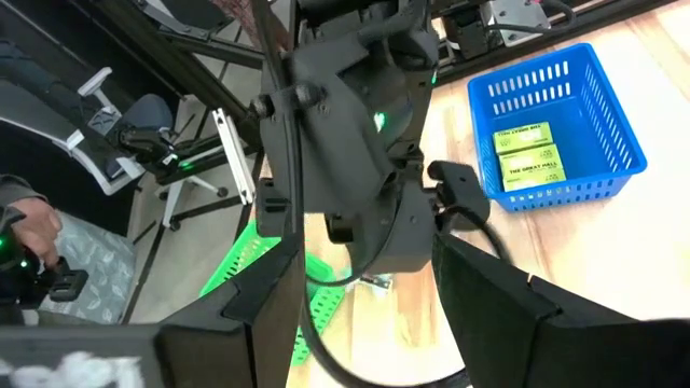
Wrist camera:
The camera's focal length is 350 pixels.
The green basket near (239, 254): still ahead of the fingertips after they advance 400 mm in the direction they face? no
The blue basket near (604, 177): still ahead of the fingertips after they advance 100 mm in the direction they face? yes
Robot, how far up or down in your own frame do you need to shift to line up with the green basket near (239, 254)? down 167 mm
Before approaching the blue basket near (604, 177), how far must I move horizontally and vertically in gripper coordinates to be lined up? right 192 mm; down 27 mm
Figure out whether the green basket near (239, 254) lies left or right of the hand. left
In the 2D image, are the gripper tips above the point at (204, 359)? yes
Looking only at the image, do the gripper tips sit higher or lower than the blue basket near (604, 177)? lower
